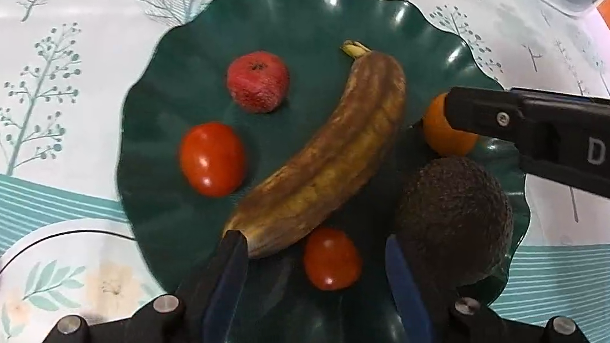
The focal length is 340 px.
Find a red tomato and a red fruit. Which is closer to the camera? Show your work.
Red tomato: pixel (210, 149), depth ≈ 15.4 cm
Red fruit: pixel (257, 76), depth ≈ 17.5 cm
Comparison: 15.4 < 17.5
Closer to the camera: red tomato
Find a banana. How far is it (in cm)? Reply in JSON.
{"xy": [349, 146], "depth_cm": 15.4}
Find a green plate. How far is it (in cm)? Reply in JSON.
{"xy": [287, 322], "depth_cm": 14.3}
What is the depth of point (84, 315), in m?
0.136
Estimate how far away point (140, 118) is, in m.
0.163
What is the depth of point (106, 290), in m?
0.145
